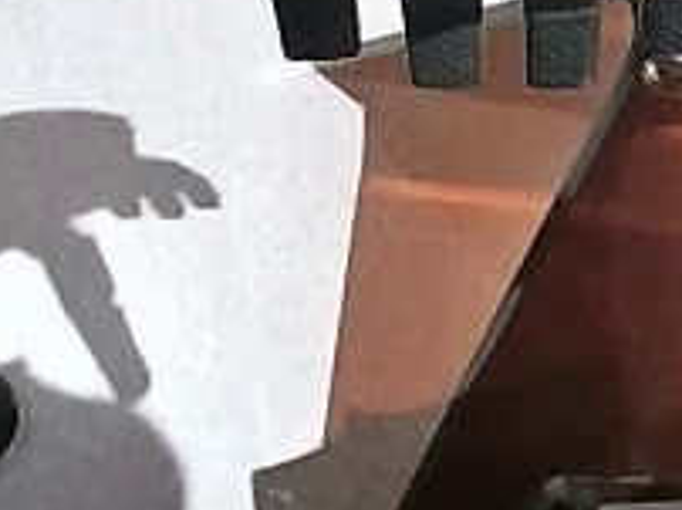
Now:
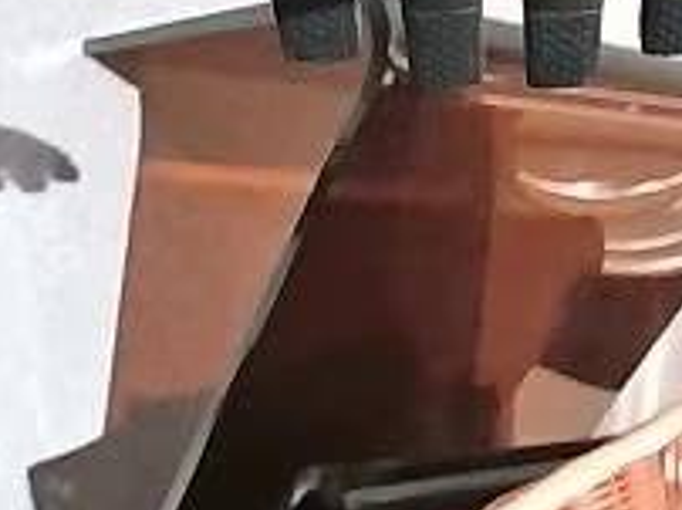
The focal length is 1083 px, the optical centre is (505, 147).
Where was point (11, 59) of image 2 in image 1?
[249, 73]
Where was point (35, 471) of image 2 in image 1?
[258, 476]
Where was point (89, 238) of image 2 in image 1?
[314, 246]
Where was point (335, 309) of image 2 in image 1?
[574, 319]
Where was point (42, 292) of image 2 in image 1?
[270, 300]
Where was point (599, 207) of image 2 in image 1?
out of view
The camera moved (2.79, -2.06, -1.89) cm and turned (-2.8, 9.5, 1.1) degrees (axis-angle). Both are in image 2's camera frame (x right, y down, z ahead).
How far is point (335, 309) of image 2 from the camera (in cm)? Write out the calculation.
Same point in image 1: (574, 319)
Lens distortion: small
With the camera's turn undone = (574, 319) rotated by (2.8, -9.5, -1.1) degrees = (397, 266)
Disparity in x = 397 - 335 = 62 px
Pixels from centre = 397 - 505 = -108 px
Depth = (focal length · move right - pixels from centre · move ahead) / disparity = (1083 · 2.79 - (-108) · (-1.89)) / 62 = (3021.57 - 204.12) / 62 = 2817.45 / 62 = 45.4 cm
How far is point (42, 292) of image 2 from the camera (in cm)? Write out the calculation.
Same point in image 1: (270, 300)
Lens distortion: small
With the camera's turn undone = (270, 300) rotated by (2.8, -9.5, -1.1) degrees = (78, 259)
Disparity in x = 78 - 42 = 36 px
Pixels from centre = 78 - 505 = -427 px
Depth = (focal length · move right - pixels from centre · move ahead) / disparity = (1083 · 2.79 - (-427) · (-1.89)) / 36 = (3021.57 - 807.03) / 36 = 2214.54 / 36 = 61.5 cm
